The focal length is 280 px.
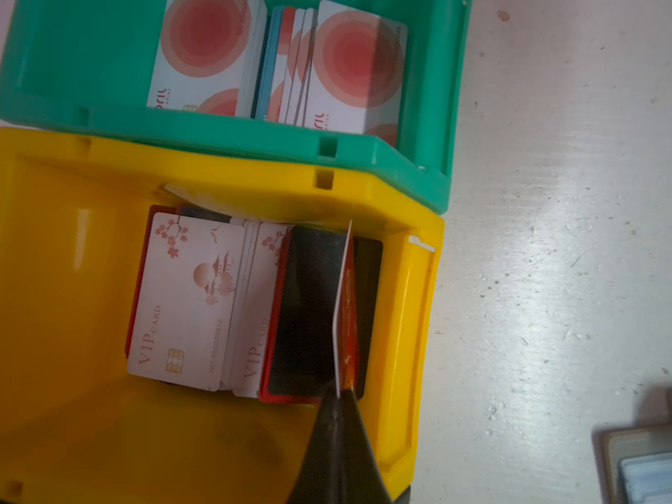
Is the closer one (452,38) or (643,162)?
(452,38)

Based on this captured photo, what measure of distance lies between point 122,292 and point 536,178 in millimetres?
248

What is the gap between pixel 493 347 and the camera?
167 millimetres

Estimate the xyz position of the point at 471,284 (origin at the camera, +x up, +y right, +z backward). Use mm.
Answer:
(-18, 81, -168)

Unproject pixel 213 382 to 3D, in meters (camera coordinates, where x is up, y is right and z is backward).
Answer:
(-0.066, -0.066, -0.153)

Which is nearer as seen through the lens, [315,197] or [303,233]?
[315,197]

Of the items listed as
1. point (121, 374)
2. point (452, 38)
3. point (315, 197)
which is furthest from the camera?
point (121, 374)

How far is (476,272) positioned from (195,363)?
167mm

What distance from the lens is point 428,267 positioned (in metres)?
0.14

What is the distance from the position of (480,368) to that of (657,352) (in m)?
0.10

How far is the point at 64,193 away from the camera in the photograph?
4.70 inches

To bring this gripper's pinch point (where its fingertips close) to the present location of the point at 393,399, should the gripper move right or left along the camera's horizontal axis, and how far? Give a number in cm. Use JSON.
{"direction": "right", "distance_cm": 2.6}

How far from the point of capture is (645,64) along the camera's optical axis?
0.554 feet

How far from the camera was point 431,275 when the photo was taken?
137 mm

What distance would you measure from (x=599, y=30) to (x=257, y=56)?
208 mm

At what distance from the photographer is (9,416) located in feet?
0.36

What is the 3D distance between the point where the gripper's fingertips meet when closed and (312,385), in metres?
0.07

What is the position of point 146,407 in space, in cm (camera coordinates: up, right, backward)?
(-7.1, -9.3, -13.9)

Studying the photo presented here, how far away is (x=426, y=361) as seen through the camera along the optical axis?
0.17 metres

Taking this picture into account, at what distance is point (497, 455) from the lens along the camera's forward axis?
0.16m

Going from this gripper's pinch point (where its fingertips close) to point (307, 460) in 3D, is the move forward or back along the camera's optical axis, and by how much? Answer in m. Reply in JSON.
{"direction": "back", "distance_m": 0.029}

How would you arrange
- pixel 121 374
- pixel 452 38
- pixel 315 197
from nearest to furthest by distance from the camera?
pixel 315 197 → pixel 452 38 → pixel 121 374

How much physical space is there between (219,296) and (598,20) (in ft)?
0.90

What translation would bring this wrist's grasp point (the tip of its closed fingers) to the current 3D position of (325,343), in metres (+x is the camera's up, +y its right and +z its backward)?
(0.002, -0.005, -0.062)

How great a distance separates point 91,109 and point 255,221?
0.08m

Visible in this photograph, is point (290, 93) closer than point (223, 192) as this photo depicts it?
No

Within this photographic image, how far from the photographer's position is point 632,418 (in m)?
0.16
